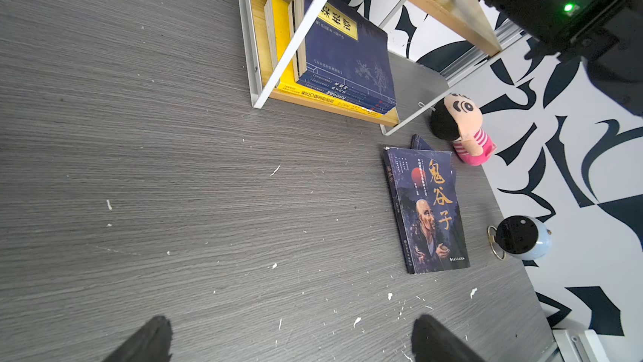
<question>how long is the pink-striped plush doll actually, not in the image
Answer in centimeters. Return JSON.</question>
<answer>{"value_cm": 17.5}</answer>
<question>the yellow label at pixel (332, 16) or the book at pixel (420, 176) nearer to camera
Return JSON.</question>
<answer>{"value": "yellow label"}</answer>
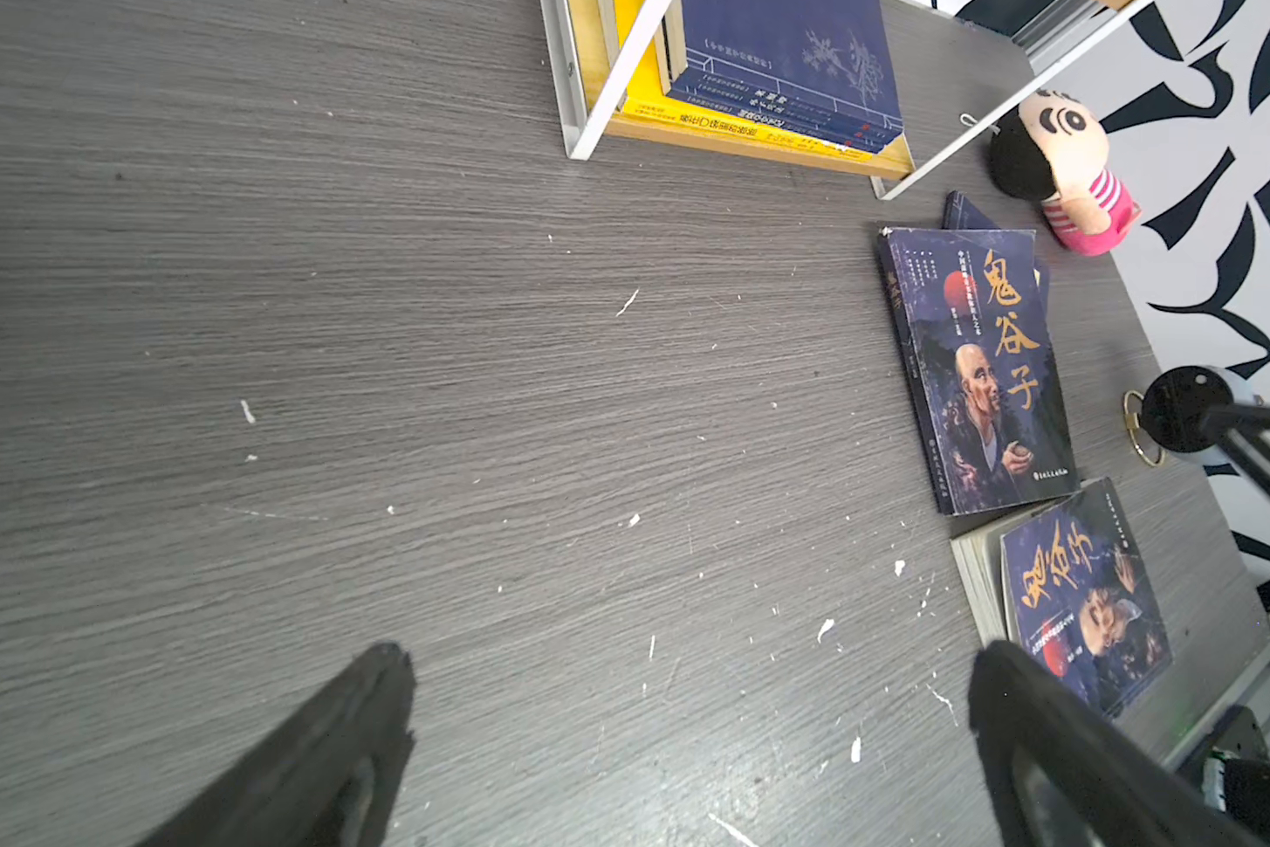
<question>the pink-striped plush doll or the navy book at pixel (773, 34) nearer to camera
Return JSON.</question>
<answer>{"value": "navy book"}</answer>
